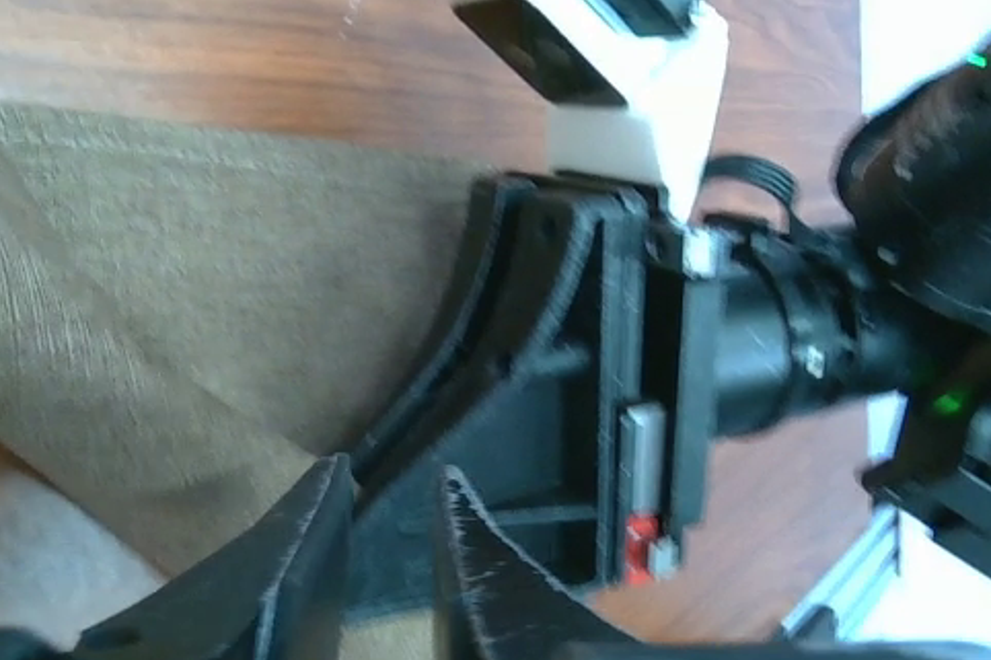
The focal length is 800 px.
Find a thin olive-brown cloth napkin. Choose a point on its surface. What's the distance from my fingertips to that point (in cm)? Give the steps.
Where the fingertips would meet: pixel (388, 484), depth ≈ 14.8 cm
Thin olive-brown cloth napkin: pixel (175, 313), depth ≈ 19.3 cm
Ahead = object depth - fingertip depth = 19.3 - 14.8 = 4.5 cm
Right of the fingertips ≈ -5.4 cm
Down from the fingertips ≈ -3.4 cm
Straight-line distance = √(ahead² + right² + down²) = √(4.5² + (-5.4)² + (-3.4)²) = 7.8 cm
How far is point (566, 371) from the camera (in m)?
0.19
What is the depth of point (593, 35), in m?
0.18
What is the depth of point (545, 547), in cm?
20.3
